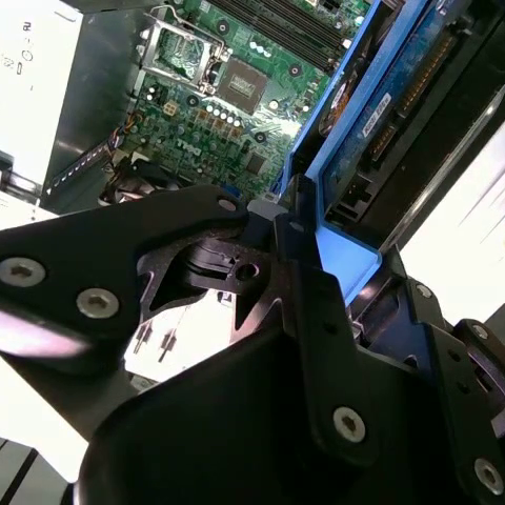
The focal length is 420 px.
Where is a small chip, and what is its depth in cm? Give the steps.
Pixel: (242, 84)
Edges: (223, 75), (261, 96)
Span in the image = √((261 − 223)² + (96 − 75)²) = 43 px
Physical span ≈ 4.1 cm
Distance from the camera = focal length × physical span ÷ span in the image = 420 × 4.1 ÷ 43 = 40.0 cm
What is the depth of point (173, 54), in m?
0.388
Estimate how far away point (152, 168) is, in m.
0.386
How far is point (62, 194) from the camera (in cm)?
34.3
